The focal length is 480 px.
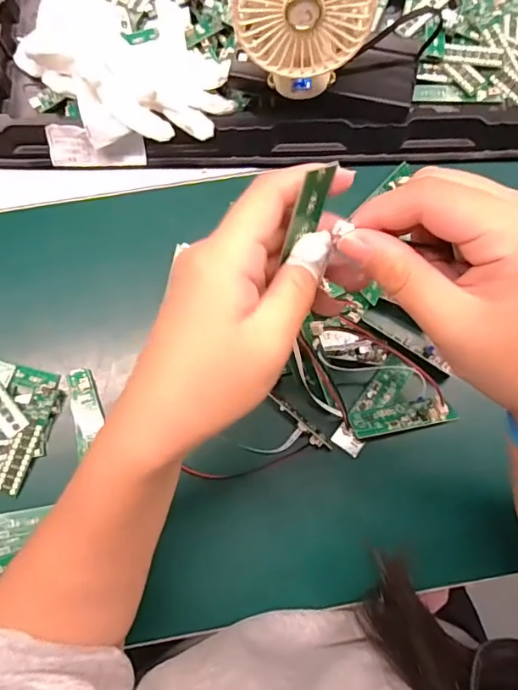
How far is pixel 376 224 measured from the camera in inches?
7.25

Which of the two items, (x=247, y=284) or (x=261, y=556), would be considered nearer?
(x=247, y=284)

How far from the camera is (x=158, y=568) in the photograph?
0.35m

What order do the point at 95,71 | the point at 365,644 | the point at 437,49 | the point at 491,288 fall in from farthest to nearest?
the point at 437,49 > the point at 95,71 > the point at 365,644 > the point at 491,288

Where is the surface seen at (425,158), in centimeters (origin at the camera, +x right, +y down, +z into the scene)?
(14.3, -16.1, 41.2)

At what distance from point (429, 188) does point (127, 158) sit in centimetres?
30.4

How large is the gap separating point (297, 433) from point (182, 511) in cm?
10.7

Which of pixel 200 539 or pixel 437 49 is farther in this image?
pixel 437 49

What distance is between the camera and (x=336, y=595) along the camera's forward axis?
365 millimetres

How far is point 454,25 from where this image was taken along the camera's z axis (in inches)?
16.41

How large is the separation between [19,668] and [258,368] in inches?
7.77

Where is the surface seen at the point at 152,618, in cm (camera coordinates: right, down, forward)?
(-7.3, 18.5, 33.0)

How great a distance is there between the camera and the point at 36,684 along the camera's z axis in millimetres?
234

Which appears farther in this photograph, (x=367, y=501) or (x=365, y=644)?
(x=367, y=501)

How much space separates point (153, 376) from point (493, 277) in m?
0.13

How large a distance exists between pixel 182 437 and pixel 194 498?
20.6cm

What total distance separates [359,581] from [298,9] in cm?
39.7

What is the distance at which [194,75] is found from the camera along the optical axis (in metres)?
0.40

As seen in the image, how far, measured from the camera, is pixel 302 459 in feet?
1.30

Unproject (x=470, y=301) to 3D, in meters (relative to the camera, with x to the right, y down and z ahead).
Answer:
(0.075, -0.016, 0.172)

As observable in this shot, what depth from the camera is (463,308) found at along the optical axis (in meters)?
0.17

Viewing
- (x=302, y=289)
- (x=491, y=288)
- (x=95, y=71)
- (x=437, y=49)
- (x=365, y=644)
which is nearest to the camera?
(x=491, y=288)

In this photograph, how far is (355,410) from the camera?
37.3cm
